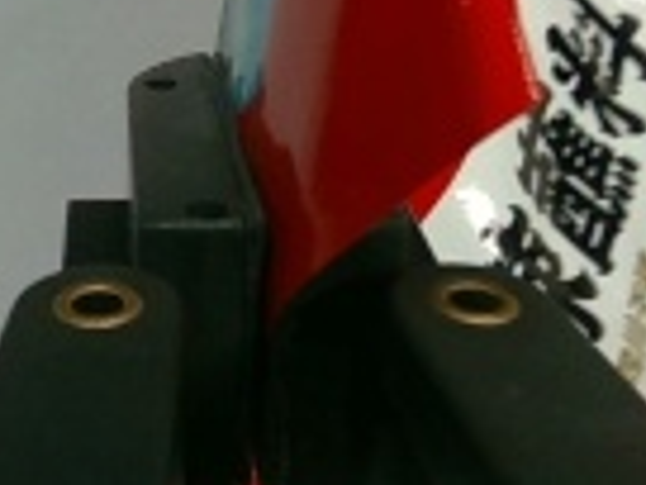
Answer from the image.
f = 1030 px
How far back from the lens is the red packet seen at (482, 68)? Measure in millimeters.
75 mm from the camera.
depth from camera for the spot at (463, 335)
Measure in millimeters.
Depth: 78 mm.
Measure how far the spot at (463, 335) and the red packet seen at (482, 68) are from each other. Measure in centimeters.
1.9 cm
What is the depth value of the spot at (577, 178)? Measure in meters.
The camera is 0.184 m from the spot at (577, 178).
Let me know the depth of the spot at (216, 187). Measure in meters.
The spot at (216, 187) sits about 0.091 m away.
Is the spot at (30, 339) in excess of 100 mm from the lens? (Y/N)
N.
